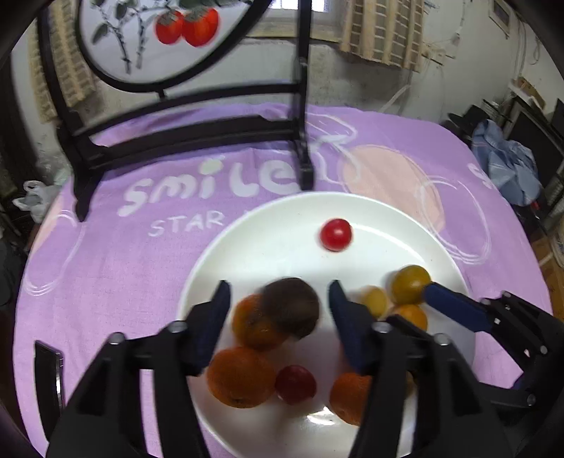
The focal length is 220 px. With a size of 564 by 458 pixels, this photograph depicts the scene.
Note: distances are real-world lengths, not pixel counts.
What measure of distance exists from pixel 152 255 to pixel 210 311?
0.145 m

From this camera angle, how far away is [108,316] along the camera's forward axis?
155 millimetres

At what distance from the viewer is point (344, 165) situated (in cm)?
27.8

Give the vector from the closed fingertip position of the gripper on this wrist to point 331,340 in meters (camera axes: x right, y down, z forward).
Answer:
(0.043, 0.053, 0.026)

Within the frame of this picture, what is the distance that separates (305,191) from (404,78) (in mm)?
954

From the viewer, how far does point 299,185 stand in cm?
25.9

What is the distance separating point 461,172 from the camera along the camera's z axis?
282 mm

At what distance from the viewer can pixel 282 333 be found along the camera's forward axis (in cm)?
13.1

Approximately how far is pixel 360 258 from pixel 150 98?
38.34 inches

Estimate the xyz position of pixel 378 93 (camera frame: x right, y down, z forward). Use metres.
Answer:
(0.454, -0.632, 0.768)

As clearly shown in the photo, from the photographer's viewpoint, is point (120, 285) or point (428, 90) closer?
point (120, 285)

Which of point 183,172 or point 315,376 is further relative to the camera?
point 183,172

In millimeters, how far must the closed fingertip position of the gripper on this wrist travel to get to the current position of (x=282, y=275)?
58

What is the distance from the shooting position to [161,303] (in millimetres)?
169

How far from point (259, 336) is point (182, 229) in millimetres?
139

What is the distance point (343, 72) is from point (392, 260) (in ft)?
2.849

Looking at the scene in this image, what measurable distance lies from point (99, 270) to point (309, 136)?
35.0 centimetres

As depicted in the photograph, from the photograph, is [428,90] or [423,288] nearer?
[423,288]

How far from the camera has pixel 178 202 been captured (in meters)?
0.235

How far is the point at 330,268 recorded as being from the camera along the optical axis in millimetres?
195

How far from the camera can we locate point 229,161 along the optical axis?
27.9 cm

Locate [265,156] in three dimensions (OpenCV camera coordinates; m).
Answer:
(-0.018, -0.103, 0.285)

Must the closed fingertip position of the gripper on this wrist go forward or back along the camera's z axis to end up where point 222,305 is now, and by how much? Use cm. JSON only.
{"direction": "back", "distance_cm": 3.1}

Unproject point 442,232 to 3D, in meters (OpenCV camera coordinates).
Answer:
(0.206, 0.001, 0.217)

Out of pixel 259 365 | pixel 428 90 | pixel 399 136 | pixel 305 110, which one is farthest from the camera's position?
pixel 428 90

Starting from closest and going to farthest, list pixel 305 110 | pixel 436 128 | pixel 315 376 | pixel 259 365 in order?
pixel 259 365
pixel 315 376
pixel 305 110
pixel 436 128

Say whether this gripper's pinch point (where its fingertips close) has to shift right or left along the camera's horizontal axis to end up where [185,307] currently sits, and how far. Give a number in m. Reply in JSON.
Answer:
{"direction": "left", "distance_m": 0.069}
